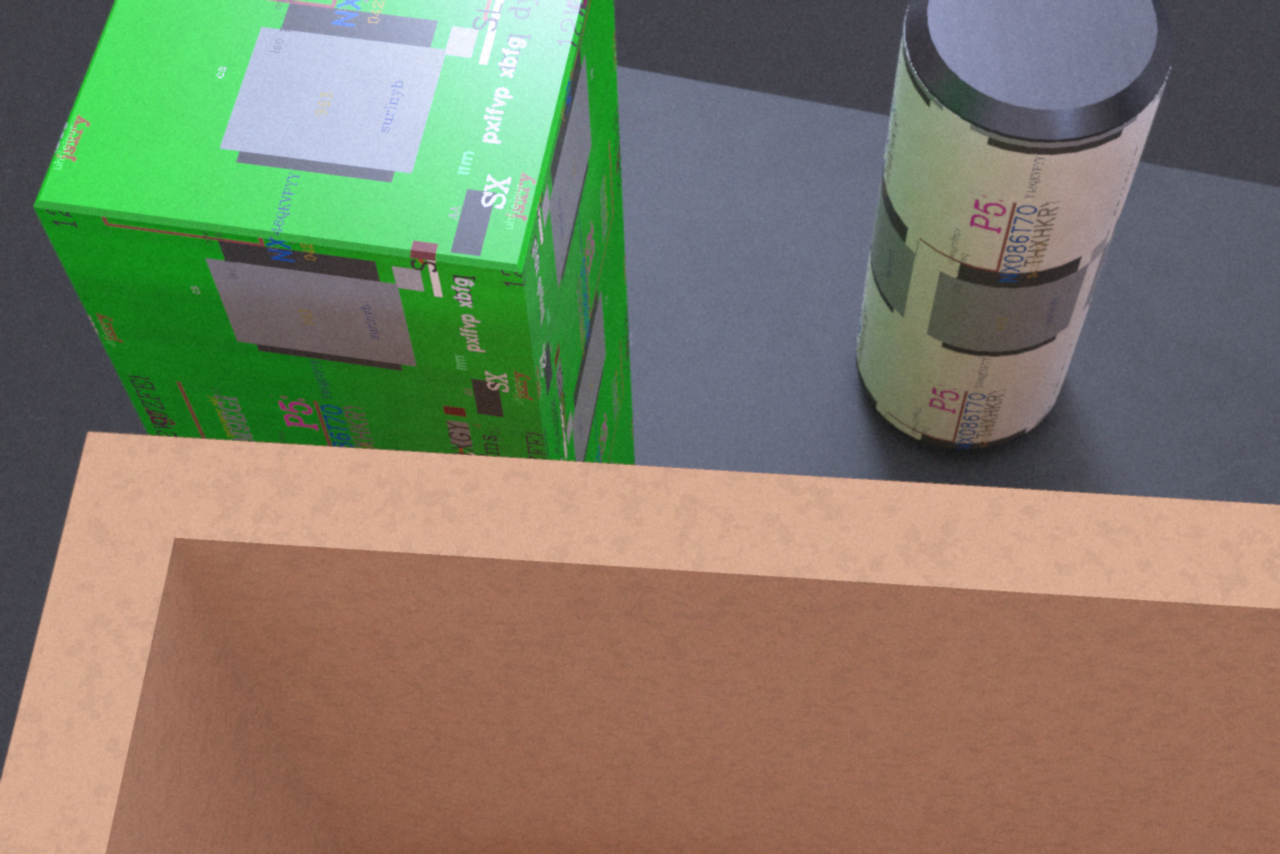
How much is the distance from the can near [1000, 205] to the box near [356, 223], in cm? Number only.
17
Identify whichever of the spot at [516, 566] and the can near [1000, 205] lies farther from the camera.
can near [1000, 205]
Compute the depth of the spot at [1058, 828] in camera coordinates. I need it in cm. Number only.
30
How much is the distance from the spot at [998, 805] to the spot at [287, 162], in cm? Number only.
14
Camera distance of the spot at [287, 162], in cm? Number only.
27
As seen in the photo, which lies farther from the camera: the spot at [1063, 334] or the box near [356, 223]?
spot at [1063, 334]
